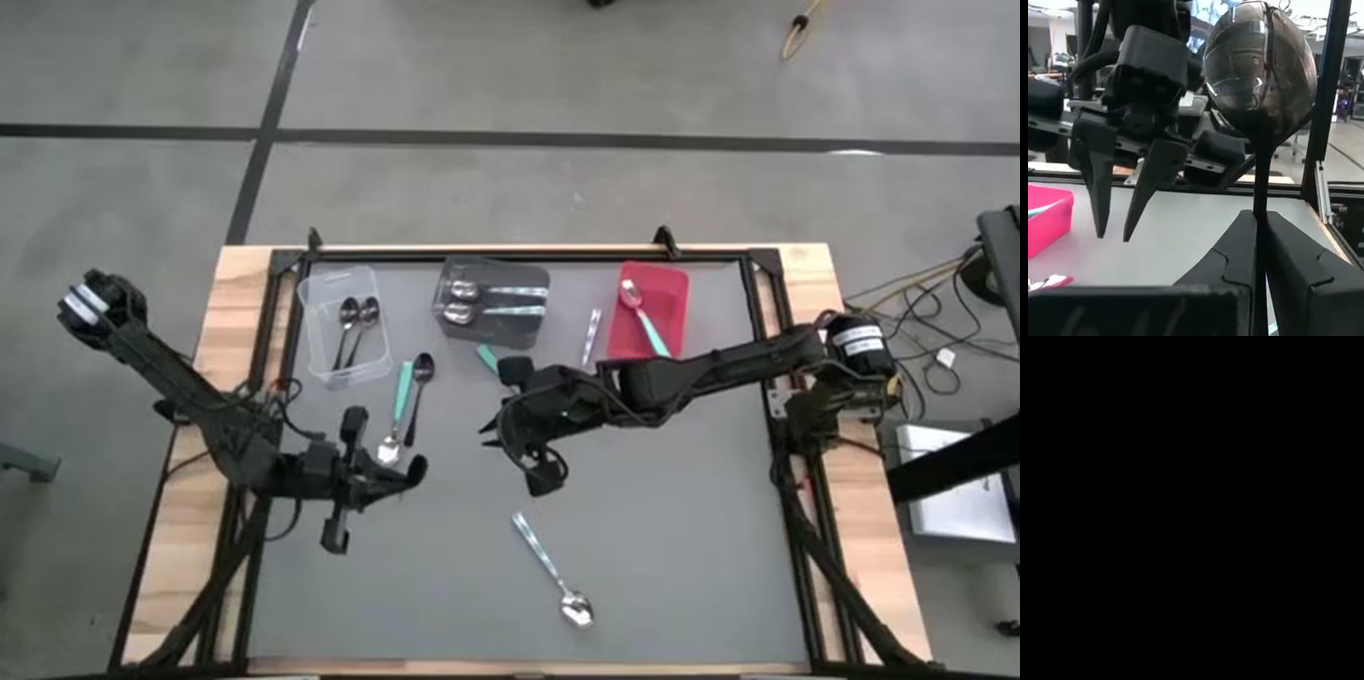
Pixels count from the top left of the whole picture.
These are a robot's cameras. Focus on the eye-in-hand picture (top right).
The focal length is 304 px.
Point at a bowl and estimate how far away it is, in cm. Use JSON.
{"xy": [1257, 65], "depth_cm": 9.3}
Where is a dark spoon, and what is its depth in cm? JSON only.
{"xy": [1257, 85], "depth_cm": 9.3}
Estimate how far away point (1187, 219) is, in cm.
59.6
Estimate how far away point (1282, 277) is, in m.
0.077
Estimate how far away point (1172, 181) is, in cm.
24.2
